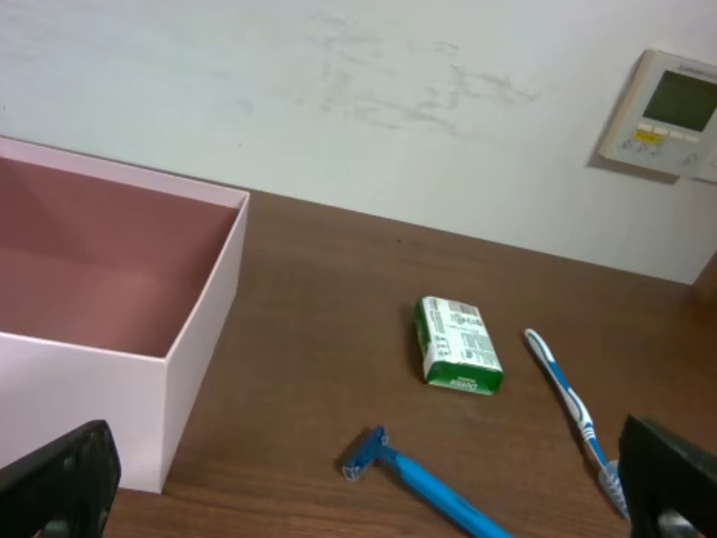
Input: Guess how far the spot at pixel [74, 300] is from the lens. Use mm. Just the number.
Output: 362
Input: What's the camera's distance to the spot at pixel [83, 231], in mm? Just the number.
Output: 387
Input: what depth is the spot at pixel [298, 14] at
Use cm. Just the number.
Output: 52.1
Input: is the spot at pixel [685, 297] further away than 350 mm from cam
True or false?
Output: true
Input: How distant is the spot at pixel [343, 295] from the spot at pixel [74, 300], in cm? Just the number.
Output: 21.8
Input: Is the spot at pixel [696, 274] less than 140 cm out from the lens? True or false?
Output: true
